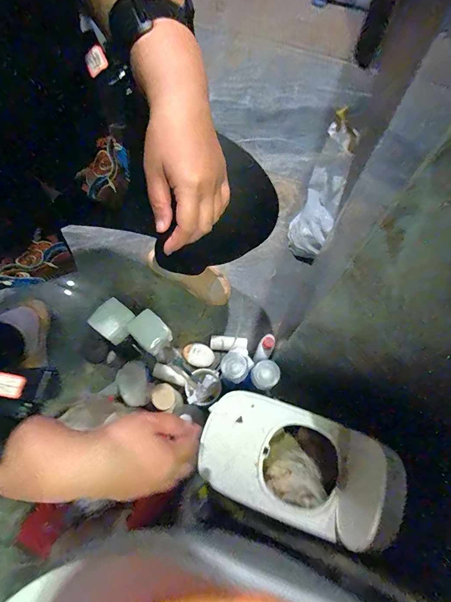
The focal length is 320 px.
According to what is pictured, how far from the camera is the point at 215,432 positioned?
1.637ft

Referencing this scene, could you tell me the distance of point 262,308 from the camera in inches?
35.21

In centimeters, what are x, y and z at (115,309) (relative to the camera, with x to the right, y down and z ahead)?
(-22.9, 2.0, 67.0)

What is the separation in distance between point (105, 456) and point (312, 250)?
29.81 inches

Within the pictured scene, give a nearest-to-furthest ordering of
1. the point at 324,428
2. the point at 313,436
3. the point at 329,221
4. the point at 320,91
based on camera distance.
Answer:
1. the point at 324,428
2. the point at 313,436
3. the point at 329,221
4. the point at 320,91

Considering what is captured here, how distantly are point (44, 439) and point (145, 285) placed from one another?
0.683 meters

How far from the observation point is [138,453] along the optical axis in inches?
11.28

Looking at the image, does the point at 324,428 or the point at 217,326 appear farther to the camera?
the point at 217,326

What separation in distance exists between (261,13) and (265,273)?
953mm

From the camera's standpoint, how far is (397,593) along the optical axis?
38.4 centimetres

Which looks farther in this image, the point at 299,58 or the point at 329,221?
the point at 299,58

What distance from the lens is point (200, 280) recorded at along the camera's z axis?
885 mm

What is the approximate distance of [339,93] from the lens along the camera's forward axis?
1.083 meters

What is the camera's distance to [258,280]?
3.037 ft

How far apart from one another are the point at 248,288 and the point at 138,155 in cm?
53.6

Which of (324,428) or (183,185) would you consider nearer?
(183,185)

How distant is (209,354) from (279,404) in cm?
33.8

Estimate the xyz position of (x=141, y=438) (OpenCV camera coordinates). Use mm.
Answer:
(-78, 127, 292)

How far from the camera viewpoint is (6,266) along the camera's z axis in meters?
0.376

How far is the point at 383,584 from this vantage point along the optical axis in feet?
1.292

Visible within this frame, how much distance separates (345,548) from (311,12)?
1.477 m

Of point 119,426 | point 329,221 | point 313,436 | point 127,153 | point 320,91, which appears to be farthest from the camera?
point 320,91

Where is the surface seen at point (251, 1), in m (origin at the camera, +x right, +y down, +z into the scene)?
(0.091, -1.034, 1.172)
